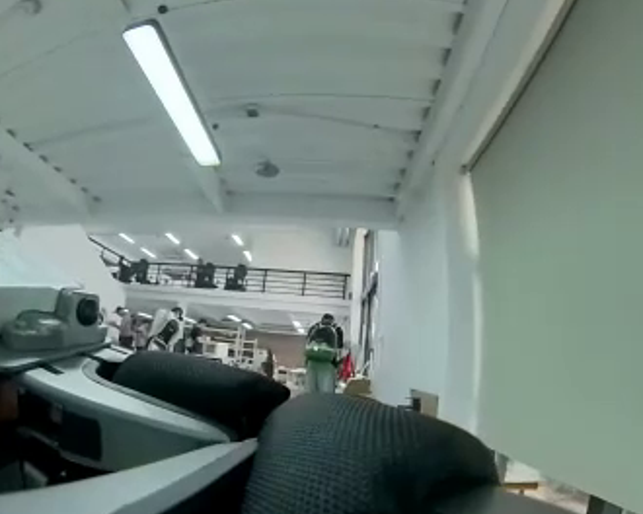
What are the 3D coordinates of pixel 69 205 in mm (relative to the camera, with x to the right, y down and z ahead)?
(-3662, -886, 3481)

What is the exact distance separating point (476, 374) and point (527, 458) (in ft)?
2.370

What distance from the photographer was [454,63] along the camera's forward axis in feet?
5.904

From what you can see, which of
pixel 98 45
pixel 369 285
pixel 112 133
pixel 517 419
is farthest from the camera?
pixel 369 285

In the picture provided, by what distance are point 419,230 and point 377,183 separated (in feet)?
2.686

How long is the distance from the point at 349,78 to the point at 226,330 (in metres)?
3.610

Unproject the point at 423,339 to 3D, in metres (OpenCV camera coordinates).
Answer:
(0.886, 0.687, 2.447)

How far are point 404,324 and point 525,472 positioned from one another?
177.4 centimetres

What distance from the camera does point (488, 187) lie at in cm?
209.3

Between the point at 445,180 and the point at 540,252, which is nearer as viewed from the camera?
the point at 540,252

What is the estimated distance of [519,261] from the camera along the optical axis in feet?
5.397

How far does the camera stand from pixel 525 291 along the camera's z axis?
5.120 feet

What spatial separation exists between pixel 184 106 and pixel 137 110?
92.6 cm

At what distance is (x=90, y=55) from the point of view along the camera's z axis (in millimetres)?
1733

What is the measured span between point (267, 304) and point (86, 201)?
3.161m

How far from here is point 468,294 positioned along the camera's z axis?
207.4 centimetres

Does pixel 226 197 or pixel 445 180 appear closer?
pixel 445 180

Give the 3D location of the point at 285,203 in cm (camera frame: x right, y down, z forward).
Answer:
(-43.2, -66.3, 363.4)

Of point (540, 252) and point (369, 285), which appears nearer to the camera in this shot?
point (540, 252)

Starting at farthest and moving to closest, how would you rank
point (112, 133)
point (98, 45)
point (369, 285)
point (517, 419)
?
point (369, 285) → point (112, 133) → point (98, 45) → point (517, 419)

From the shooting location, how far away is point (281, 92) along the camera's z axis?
227.0cm

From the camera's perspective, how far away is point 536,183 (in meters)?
1.512

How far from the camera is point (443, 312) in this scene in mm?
2139
